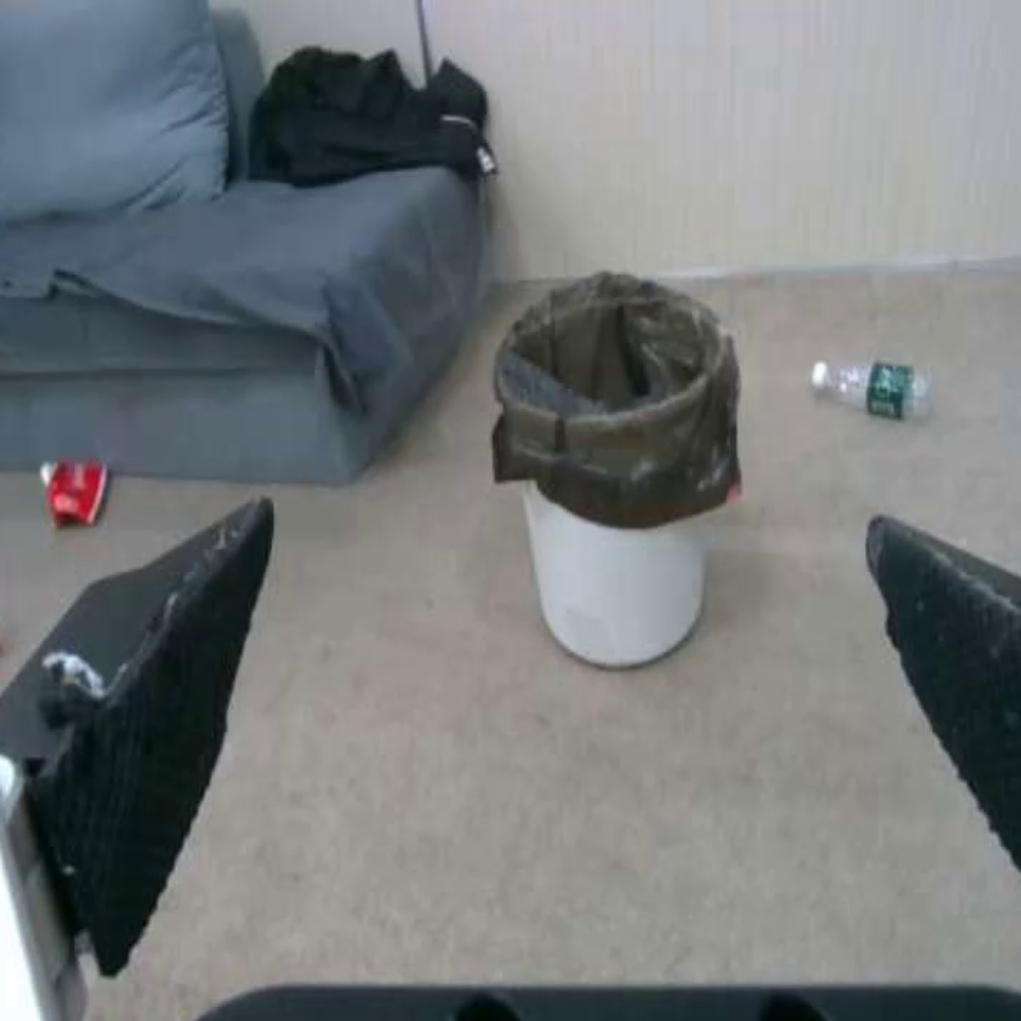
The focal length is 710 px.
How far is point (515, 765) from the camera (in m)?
0.722
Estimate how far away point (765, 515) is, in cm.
94.4
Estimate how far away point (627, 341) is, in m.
0.853
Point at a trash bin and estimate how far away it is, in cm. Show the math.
Pixel: (614, 587)
Edges: (495, 471), (738, 467)
Size in the image = sqrt((738 - 495)^2 + (471 - 467)^2) = 243 px
Physical size: about 24.7 cm
Depth = focal length * physical size / size in the image = 710 * 24.7 / 243 = 72.2 cm
